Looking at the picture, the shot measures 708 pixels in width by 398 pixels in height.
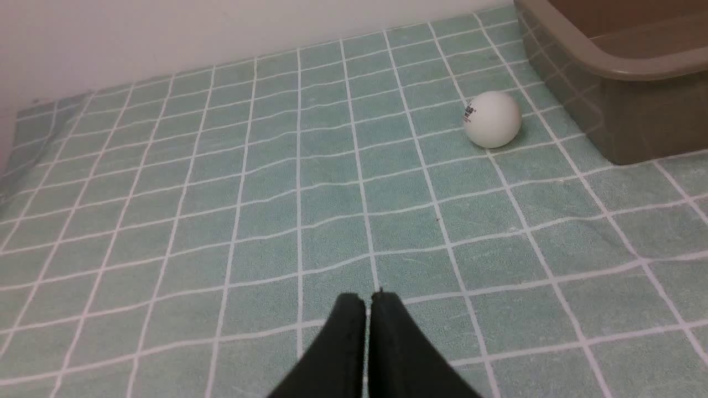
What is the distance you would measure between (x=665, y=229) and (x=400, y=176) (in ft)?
0.545

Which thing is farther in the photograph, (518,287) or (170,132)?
(170,132)

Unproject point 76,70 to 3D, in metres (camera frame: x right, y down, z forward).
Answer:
(-0.313, -0.151, 0.561)

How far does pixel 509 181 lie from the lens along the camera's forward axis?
0.337 m

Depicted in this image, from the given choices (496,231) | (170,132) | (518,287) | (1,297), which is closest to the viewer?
(518,287)

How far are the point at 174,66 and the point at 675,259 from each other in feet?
1.679

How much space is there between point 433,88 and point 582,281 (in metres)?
0.229

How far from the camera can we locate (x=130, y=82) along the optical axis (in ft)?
1.864

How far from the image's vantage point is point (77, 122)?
1.706 ft

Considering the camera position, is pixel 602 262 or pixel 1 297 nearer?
pixel 602 262

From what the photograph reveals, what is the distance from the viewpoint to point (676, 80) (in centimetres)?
26.4

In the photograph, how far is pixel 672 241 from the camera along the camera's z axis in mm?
278

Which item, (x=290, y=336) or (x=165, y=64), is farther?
(x=165, y=64)

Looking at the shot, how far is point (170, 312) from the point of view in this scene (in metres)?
0.307

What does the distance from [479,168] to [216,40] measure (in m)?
0.344

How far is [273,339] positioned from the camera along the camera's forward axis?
279mm

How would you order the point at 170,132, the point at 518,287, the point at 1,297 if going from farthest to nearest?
the point at 170,132 > the point at 1,297 > the point at 518,287

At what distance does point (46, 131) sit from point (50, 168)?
0.264ft

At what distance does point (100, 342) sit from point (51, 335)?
3.8 centimetres

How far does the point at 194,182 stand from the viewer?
1.322 ft

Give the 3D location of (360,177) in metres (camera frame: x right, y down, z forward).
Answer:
(0.003, -0.021, 0.369)

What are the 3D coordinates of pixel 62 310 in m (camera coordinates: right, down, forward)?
(-0.190, 0.069, 0.325)

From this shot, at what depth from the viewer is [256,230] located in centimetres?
34.7
